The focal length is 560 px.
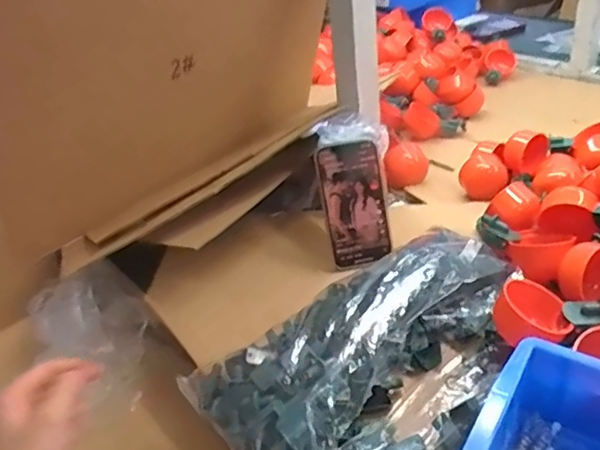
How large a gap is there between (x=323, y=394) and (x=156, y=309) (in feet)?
0.96

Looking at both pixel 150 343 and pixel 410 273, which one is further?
pixel 150 343

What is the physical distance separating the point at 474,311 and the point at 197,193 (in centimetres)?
33.4

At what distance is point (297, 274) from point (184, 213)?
0.16 metres

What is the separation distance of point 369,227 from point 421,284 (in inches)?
5.80

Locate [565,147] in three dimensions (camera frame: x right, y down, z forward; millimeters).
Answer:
(366, -107, 733)

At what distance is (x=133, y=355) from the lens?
0.68m

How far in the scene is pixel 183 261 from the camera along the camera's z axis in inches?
27.78

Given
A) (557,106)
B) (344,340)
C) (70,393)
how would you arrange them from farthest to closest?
1. (557,106)
2. (344,340)
3. (70,393)

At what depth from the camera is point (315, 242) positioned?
28.29 inches

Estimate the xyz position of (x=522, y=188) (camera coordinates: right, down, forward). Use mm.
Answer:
(252, -41, 609)

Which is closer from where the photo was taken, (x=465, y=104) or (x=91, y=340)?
(x=91, y=340)

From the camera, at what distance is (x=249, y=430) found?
0.46 m

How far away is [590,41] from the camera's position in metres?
1.07

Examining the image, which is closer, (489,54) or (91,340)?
(91,340)

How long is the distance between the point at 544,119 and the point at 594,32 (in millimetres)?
210

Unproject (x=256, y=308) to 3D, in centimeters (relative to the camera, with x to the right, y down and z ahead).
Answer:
(-5.1, 10.0, 68.1)

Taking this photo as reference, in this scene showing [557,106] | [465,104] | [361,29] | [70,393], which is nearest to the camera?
[70,393]

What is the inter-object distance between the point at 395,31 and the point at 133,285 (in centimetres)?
82.8

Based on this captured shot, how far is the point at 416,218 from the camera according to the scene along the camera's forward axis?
28.15 inches

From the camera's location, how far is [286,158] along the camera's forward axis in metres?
0.68

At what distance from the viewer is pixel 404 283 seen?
516 millimetres

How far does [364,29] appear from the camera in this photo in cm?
65.8
